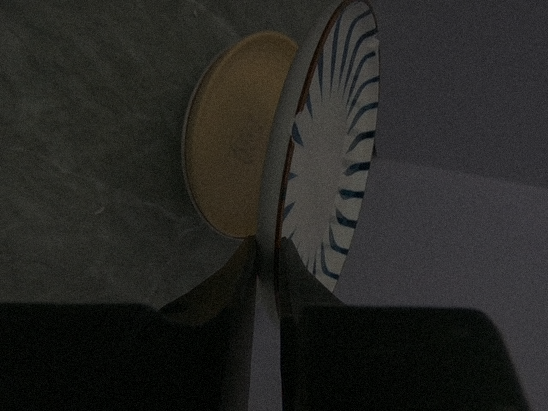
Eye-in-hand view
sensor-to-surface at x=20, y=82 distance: 212 mm
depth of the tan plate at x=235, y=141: 333 mm
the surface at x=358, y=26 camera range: 202 mm
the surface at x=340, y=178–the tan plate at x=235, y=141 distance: 120 mm
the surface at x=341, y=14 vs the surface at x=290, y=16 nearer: the surface at x=341, y=14
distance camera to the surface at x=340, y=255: 280 mm
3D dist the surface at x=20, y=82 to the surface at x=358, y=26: 214 mm
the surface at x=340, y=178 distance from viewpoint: 267 mm
